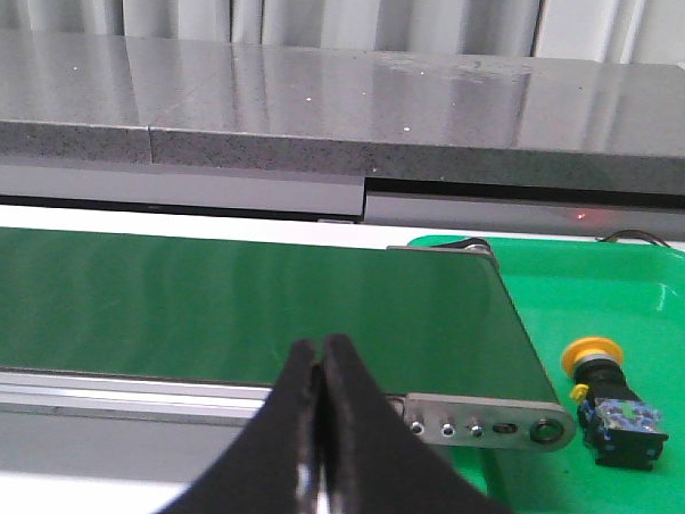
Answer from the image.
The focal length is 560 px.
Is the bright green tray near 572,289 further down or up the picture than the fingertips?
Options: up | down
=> up
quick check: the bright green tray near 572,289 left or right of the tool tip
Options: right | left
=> right
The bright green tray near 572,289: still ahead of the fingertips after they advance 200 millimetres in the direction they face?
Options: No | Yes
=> Yes
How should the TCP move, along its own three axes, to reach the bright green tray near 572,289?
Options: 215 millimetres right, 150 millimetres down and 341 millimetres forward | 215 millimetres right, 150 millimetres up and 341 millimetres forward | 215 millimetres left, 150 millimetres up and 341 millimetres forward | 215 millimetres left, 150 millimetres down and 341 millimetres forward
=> 215 millimetres right, 150 millimetres down and 341 millimetres forward
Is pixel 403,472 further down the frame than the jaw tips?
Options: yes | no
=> yes
